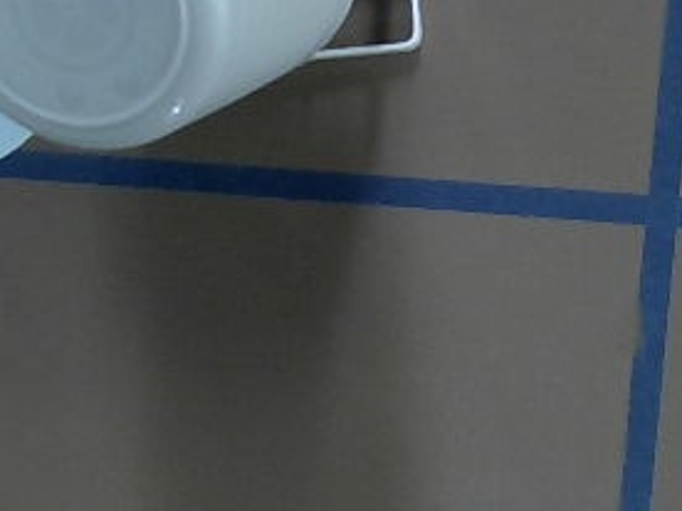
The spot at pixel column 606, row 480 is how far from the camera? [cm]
~36.7 cm.
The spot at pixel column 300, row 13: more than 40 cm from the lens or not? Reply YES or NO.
NO.
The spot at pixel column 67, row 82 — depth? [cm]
~21.6 cm.
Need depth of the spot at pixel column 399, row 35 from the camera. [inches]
~14.2 in.
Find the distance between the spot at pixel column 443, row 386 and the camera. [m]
~0.372 m.
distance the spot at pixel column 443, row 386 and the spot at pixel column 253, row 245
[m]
~0.077 m.
